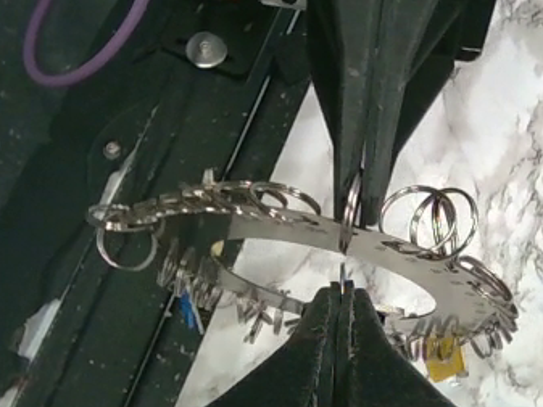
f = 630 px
From the camera, how far is the point at 540,317? [inches]
=> It's roughly 16.6 inches from the lens.
Work out which of the point at 364,8 and the point at 4,404 is closer to the camera.
=> The point at 364,8 is nearer.
what is distance between the point at 118,238 and the point at 364,8
[inches]
=> It's about 12.5 inches.
